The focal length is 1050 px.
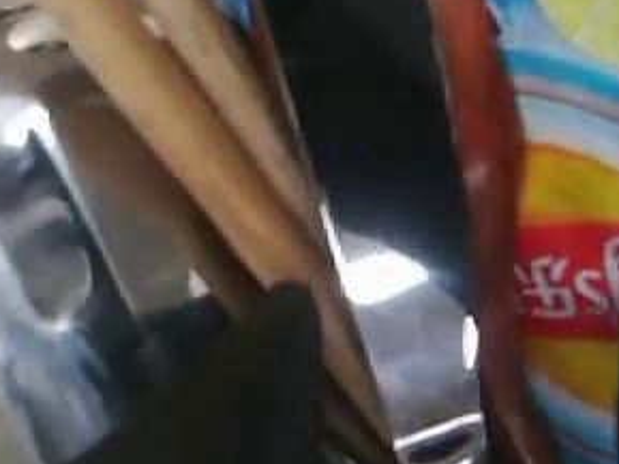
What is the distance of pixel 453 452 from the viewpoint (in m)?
0.125

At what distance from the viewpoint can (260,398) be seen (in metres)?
0.093

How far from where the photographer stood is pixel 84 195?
128 mm

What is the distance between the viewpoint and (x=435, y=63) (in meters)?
0.103

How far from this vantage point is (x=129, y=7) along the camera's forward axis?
103mm

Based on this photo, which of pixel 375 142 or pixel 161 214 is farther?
pixel 161 214

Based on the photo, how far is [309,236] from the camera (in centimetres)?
11.5

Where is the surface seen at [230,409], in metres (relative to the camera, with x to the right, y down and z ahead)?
(-0.006, 0.014, 0.090)

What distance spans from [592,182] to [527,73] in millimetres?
14

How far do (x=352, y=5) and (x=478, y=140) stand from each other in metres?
0.024

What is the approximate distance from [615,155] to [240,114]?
39 millimetres

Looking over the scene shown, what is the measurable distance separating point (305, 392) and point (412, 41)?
3.7 centimetres

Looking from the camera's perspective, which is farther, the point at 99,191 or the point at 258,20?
the point at 99,191

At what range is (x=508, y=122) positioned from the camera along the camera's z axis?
11.6 centimetres

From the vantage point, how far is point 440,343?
116mm

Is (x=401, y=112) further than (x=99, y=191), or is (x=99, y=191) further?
(x=99, y=191)

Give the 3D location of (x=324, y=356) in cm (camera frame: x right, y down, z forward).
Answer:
(0.2, 1.4, 12.0)

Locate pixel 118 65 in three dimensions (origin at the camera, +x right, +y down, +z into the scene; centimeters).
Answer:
(-1.8, -1.6, 10.3)

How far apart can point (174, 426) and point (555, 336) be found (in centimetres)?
5.5

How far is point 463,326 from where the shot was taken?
4.56 inches

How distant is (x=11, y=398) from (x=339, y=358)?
0.039 meters
